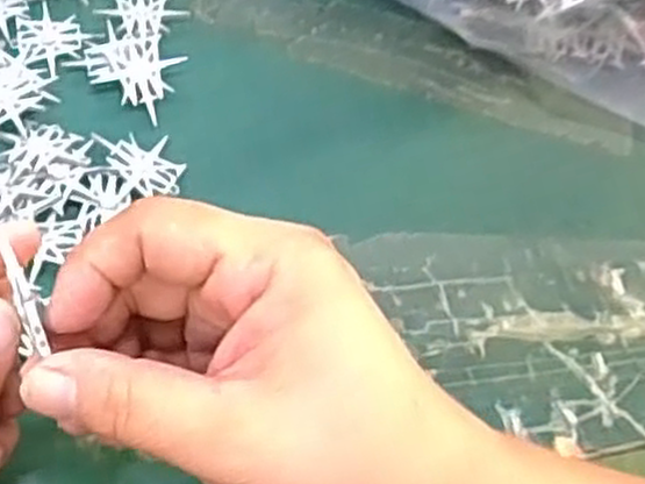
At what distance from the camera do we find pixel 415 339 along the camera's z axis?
356 mm

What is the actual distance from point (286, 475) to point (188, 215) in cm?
6.4

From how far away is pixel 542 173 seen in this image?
1.333ft

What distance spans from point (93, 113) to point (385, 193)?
12.6cm

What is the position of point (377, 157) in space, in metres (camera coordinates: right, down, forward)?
(0.020, -0.036, 0.390)

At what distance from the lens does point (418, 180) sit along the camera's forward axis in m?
0.390

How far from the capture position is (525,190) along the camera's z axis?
0.401 m

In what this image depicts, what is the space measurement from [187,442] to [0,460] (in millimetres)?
78

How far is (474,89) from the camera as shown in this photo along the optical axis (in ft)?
1.378

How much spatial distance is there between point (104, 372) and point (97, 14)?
221 millimetres

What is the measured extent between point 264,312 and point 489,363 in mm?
167

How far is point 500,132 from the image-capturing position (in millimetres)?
413

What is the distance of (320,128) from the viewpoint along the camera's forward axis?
15.34 inches

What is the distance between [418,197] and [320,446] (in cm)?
19.4

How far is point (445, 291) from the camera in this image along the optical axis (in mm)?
368

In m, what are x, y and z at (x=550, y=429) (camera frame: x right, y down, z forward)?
(0.076, 0.067, 0.358)

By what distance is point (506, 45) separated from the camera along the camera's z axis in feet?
1.397

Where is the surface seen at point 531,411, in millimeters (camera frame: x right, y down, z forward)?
(70, 61, 359)
